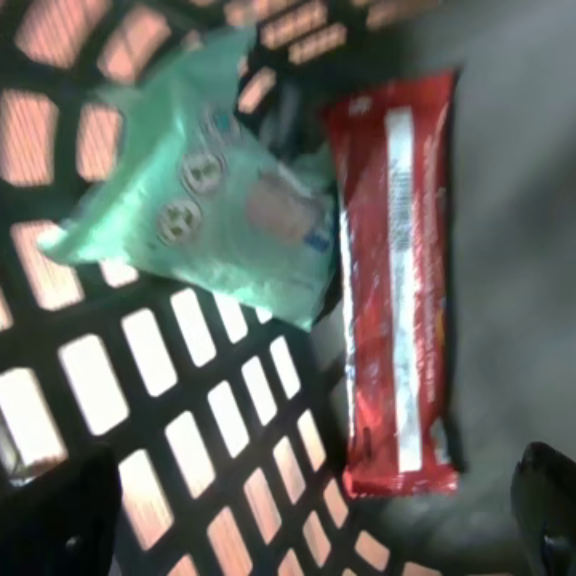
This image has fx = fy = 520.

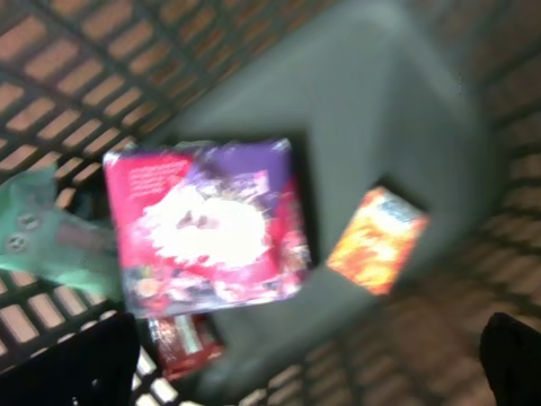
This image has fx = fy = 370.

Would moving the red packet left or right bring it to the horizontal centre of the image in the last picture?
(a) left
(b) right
(b) right
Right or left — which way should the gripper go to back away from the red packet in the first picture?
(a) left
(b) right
(a) left
